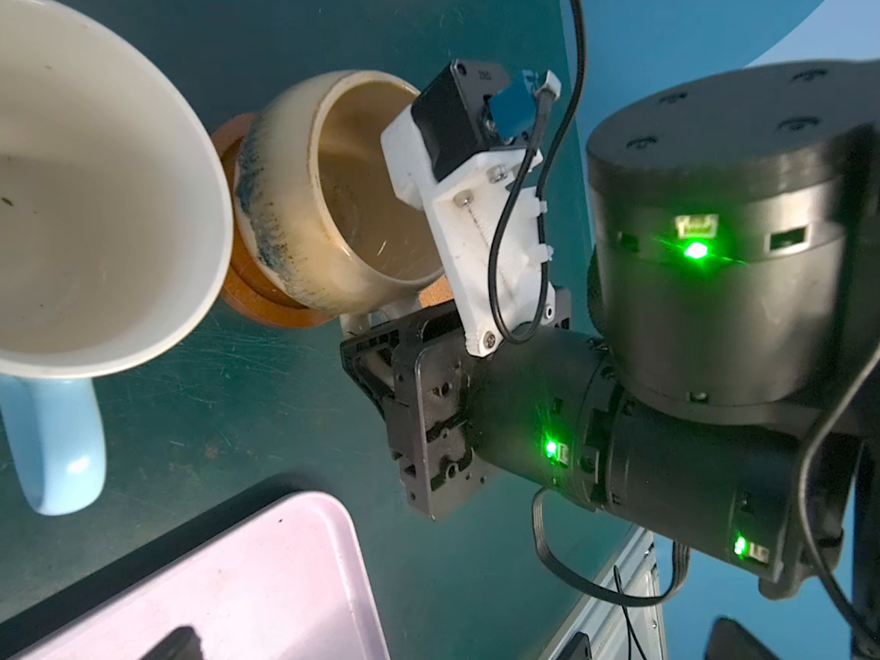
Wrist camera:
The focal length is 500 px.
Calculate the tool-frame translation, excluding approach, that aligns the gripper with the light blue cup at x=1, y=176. Go 160 mm left and 61 mm up.
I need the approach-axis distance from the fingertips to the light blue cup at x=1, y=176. Something like 130 mm.
